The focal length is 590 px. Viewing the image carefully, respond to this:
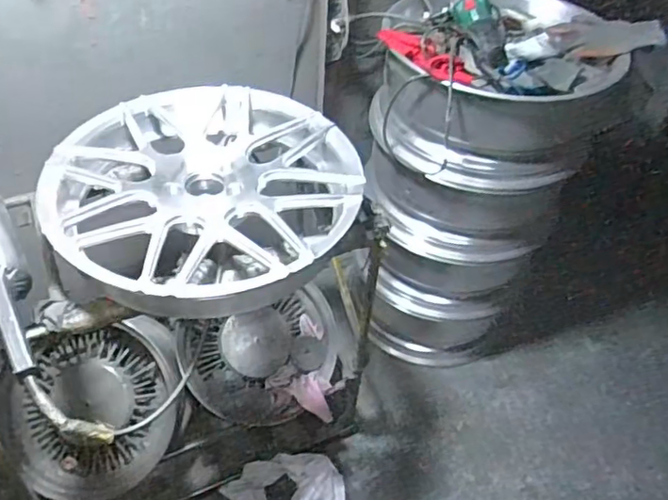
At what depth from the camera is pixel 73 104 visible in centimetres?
110.1

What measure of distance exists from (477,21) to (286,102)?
0.383m

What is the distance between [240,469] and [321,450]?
0.192m

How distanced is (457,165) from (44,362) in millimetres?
907

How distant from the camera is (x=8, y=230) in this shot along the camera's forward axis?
842 millimetres

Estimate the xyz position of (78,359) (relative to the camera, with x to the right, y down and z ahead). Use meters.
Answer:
(-0.508, 0.216, 1.130)

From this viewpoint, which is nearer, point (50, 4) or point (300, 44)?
point (50, 4)

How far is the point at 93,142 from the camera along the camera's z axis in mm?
965

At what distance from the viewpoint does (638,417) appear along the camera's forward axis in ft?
4.717

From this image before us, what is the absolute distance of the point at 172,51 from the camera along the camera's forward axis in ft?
3.794

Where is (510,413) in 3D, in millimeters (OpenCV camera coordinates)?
(417, 392, 1462)

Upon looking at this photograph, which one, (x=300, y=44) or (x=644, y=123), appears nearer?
(x=300, y=44)

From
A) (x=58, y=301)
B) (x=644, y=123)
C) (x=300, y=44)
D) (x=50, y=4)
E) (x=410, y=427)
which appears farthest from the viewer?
(x=644, y=123)

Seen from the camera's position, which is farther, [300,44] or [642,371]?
[642,371]

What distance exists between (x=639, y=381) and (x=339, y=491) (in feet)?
2.533

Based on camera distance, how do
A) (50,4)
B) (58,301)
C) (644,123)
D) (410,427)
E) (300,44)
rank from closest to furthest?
1. (58,301)
2. (50,4)
3. (300,44)
4. (410,427)
5. (644,123)

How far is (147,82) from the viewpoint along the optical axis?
1158mm

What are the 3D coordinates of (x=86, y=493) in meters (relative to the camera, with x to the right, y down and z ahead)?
(-0.483, 0.472, 1.114)

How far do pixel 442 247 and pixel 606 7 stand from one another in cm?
94.4

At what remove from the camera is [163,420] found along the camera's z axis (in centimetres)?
112.9

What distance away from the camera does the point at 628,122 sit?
69.71 inches

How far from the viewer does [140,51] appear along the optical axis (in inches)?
43.97

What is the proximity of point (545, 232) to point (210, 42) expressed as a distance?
0.834 m
